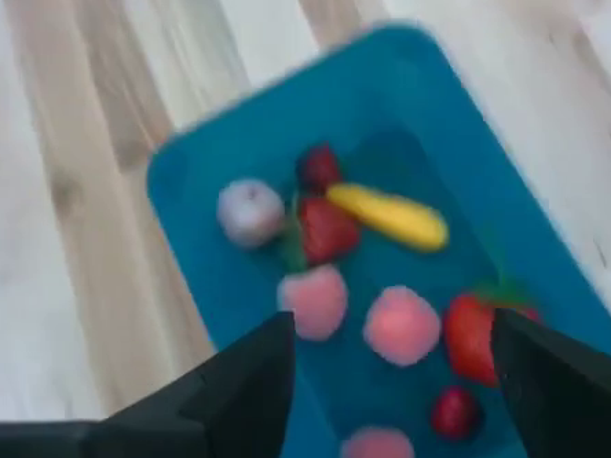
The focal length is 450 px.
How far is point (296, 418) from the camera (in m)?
0.181
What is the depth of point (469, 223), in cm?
22.0
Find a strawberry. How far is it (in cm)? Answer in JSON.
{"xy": [318, 172], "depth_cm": 21.8}
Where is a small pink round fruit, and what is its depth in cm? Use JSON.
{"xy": [376, 449], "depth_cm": 18.7}
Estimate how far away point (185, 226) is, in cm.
18.5
